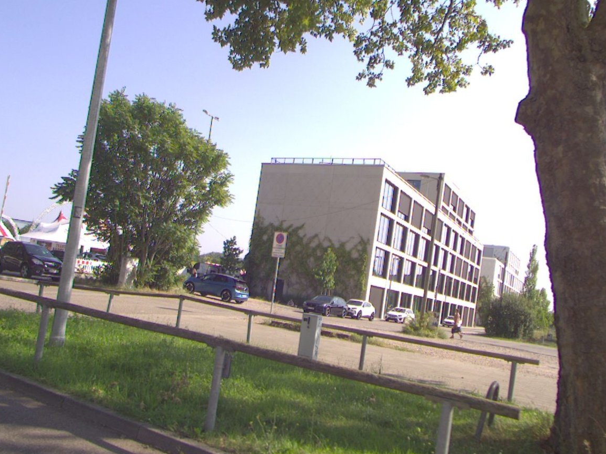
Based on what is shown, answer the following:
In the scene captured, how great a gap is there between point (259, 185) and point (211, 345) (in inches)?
1958

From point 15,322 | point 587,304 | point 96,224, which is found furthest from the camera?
point 96,224

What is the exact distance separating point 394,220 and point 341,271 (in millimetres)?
8401

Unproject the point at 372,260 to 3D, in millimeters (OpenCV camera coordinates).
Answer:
(6759, 3186, 50588)

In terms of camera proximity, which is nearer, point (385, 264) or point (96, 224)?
point (96, 224)

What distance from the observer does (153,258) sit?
88.7 ft

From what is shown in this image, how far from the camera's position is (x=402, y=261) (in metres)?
58.8

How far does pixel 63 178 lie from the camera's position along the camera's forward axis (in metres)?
24.0

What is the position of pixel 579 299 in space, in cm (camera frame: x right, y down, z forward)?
(269, 68, 505)

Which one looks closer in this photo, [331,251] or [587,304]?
[587,304]

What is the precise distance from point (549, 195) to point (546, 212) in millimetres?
176

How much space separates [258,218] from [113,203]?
108ft

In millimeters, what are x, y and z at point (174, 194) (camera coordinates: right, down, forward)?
(-7314, -1729, 29692)

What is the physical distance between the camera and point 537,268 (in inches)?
2717

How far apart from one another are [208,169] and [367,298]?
2751cm

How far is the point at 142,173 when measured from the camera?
85.0 feet

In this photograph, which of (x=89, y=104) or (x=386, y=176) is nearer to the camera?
(x=89, y=104)

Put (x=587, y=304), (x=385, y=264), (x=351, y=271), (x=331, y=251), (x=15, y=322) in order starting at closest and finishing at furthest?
(x=587, y=304)
(x=15, y=322)
(x=331, y=251)
(x=351, y=271)
(x=385, y=264)

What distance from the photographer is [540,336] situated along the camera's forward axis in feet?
186

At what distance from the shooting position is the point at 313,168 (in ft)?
181

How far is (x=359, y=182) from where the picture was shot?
172ft

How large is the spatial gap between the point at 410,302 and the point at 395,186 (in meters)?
15.2

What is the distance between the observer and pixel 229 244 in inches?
2067
